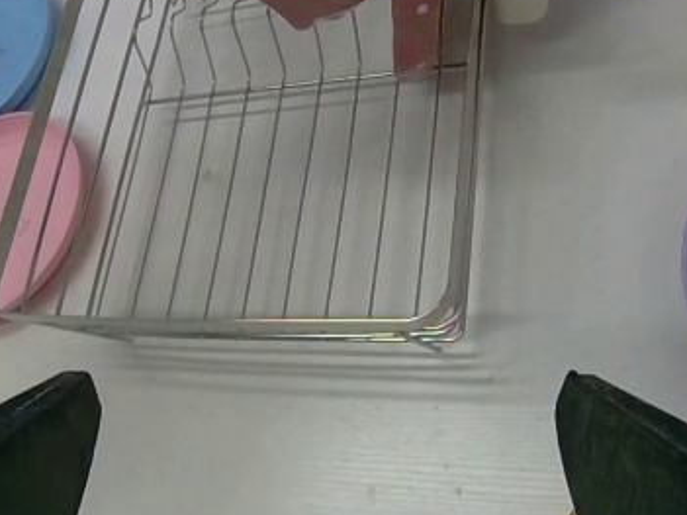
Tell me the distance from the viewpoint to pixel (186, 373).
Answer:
I'd estimate 53.4 cm.
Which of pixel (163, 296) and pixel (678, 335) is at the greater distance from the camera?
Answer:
My answer is pixel (163, 296).
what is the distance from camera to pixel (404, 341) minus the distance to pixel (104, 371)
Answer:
Around -7.7 cm, I think.
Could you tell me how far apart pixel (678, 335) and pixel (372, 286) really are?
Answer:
Roughly 18.4 cm in a straight line.
